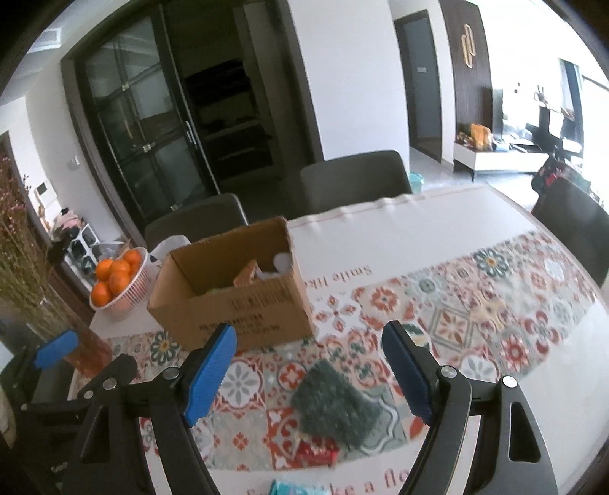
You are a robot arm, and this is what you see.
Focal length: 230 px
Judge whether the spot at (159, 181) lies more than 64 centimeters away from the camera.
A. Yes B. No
A. Yes
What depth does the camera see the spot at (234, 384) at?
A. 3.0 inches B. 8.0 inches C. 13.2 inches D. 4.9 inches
C. 13.2 inches
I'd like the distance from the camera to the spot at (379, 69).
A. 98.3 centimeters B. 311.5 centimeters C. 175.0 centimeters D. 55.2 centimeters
A. 98.3 centimeters
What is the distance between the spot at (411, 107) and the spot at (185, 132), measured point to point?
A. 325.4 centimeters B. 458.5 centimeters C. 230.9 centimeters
A. 325.4 centimeters
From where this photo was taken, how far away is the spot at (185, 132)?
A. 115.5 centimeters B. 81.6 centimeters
A. 115.5 centimeters
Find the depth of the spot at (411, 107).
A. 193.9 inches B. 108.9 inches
B. 108.9 inches
